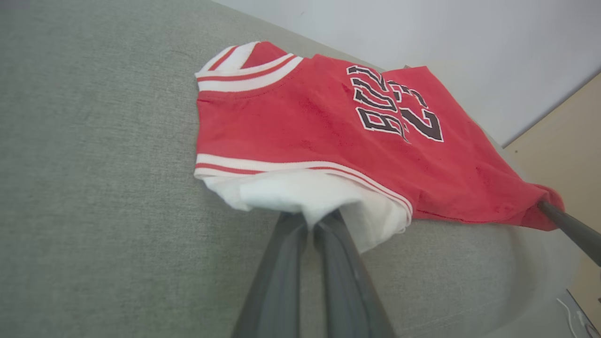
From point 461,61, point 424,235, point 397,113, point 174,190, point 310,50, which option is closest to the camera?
point 174,190

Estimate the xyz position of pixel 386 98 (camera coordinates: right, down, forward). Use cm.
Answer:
(9.4, -8.7, 24.6)

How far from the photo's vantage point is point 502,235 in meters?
0.264

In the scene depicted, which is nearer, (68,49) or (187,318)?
(187,318)

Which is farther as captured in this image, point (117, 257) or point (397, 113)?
point (397, 113)

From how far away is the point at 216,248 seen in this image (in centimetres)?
12.6

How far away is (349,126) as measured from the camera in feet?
0.615

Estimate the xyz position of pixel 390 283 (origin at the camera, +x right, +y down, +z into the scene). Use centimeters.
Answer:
(6.5, 7.7, 16.2)

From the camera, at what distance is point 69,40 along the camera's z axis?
0.155m

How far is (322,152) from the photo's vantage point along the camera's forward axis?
172 millimetres

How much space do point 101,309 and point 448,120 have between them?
0.392m

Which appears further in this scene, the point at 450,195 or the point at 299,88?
the point at 450,195

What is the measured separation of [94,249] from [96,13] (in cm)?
21.3

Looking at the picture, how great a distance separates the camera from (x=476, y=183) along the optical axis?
271 millimetres

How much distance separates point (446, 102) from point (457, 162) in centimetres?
11.4

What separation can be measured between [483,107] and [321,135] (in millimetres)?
1105

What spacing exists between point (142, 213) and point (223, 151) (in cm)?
5.8

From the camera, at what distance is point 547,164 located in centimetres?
102.4

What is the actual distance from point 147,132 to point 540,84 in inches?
55.55

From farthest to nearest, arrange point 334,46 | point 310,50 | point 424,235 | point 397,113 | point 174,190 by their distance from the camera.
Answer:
point 334,46
point 310,50
point 397,113
point 424,235
point 174,190

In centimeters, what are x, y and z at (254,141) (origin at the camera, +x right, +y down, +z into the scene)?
(-3.3, -2.7, 16.1)

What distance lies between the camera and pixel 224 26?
26.7 cm

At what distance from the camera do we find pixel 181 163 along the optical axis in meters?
0.141
